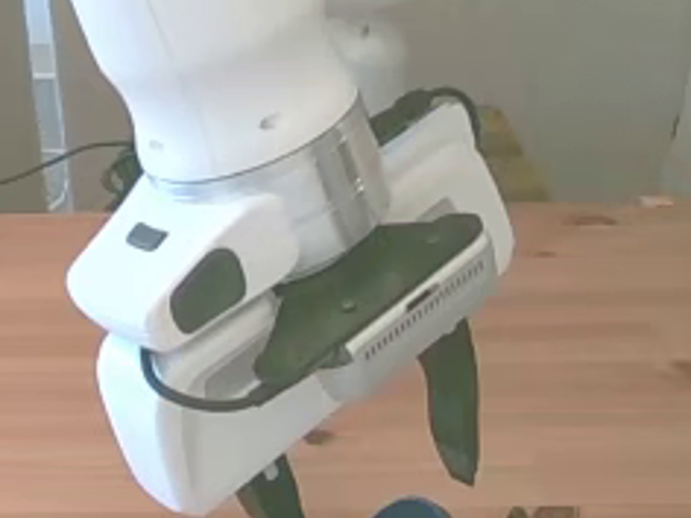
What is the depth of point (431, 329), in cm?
50.8
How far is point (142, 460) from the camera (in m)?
0.447
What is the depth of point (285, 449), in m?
0.480
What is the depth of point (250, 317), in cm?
43.0
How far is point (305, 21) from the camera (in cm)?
39.7
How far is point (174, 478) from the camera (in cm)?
44.1
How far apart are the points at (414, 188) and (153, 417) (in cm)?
14.6
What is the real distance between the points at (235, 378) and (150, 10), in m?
0.148
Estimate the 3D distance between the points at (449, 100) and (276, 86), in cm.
12.5
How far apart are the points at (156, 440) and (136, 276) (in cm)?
6.3
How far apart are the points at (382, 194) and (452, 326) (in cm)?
10.1
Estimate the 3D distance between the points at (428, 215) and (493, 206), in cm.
3.5
